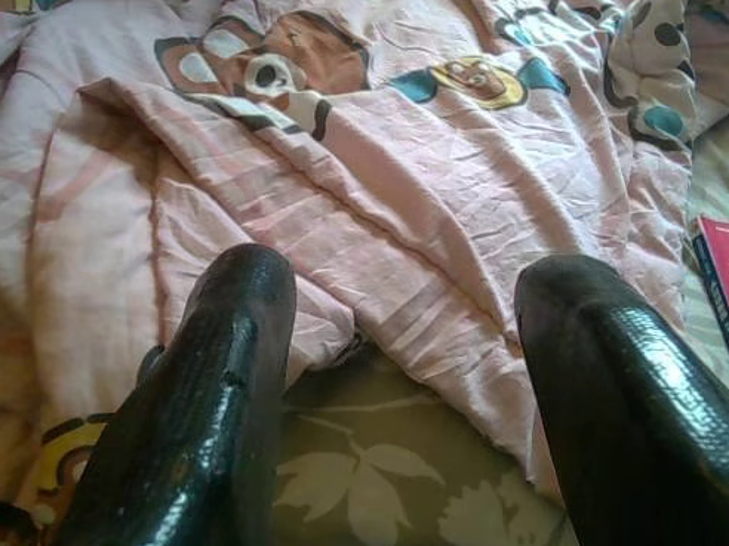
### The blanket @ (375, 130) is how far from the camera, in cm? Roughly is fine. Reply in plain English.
The camera depth at the blanket @ (375, 130) is 40 cm.

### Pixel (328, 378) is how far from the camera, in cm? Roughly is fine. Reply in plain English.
The camera depth at pixel (328, 378) is 32 cm.

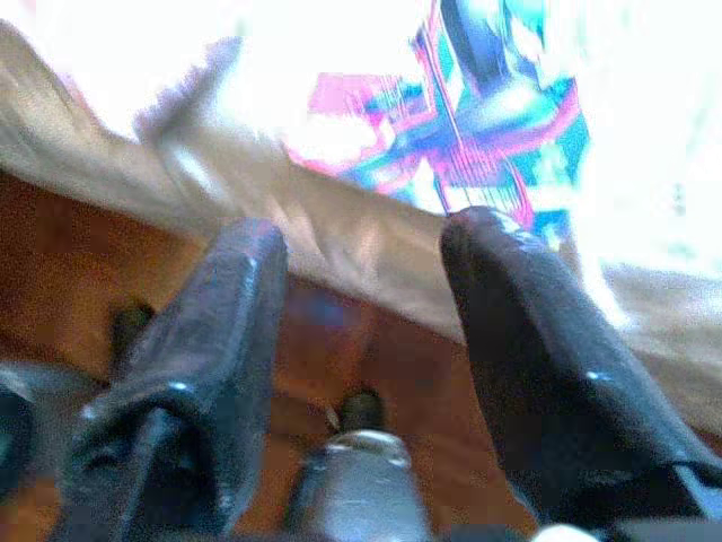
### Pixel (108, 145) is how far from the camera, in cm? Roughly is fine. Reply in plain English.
The camera depth at pixel (108, 145) is 27 cm.

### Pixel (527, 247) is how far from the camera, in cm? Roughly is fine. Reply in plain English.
The camera depth at pixel (527, 247) is 7 cm.

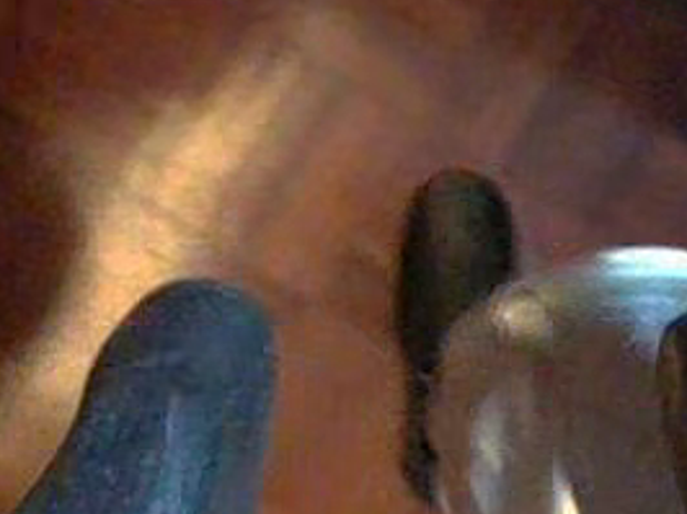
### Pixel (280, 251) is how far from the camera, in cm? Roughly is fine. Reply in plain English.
The camera depth at pixel (280, 251) is 65 cm.

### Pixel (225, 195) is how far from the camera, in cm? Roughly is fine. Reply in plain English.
The camera depth at pixel (225, 195) is 65 cm.

